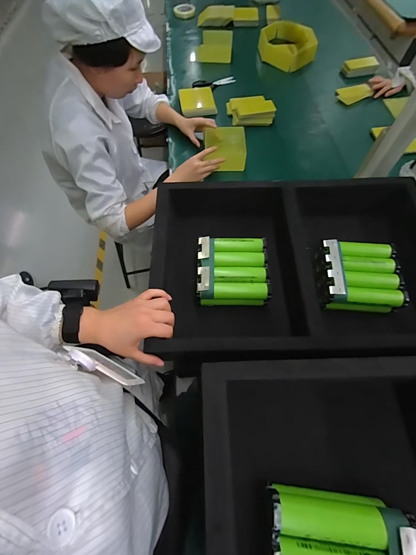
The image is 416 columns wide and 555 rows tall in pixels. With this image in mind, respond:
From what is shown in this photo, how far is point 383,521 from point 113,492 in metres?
0.266

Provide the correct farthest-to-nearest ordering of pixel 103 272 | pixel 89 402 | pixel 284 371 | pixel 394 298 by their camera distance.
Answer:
pixel 103 272
pixel 394 298
pixel 284 371
pixel 89 402

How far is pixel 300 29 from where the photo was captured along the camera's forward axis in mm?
1297

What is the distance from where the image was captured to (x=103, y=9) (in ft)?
1.865

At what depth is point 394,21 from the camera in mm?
454

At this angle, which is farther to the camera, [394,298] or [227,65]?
[227,65]

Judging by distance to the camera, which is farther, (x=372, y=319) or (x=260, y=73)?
(x=260, y=73)

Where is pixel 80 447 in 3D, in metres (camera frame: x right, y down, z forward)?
(-0.101, 0.135, 0.205)

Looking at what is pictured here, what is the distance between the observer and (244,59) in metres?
1.271

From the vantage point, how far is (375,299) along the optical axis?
48.8cm

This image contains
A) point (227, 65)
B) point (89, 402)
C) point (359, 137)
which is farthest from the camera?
point (227, 65)

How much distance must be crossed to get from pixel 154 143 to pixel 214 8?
2.802ft

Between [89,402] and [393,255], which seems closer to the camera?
[89,402]

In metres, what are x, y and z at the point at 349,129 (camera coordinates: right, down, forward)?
(0.575, -0.602, 1.052)

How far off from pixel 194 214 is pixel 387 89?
3.687 feet

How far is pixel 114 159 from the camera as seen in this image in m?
0.810

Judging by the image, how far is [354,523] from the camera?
257 mm

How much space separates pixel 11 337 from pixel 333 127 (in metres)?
1.285

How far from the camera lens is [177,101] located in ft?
3.708

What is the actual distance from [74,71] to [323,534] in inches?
41.04

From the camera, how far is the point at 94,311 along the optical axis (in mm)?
410

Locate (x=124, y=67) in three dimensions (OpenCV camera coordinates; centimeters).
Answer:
(-21.7, -54.9, 67.5)

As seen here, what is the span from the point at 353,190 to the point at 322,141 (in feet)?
2.057
